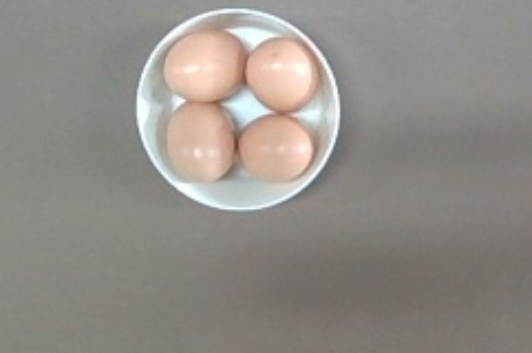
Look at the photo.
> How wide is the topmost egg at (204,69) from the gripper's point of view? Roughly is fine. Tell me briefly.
The topmost egg at (204,69) has a width of 5 centimeters.
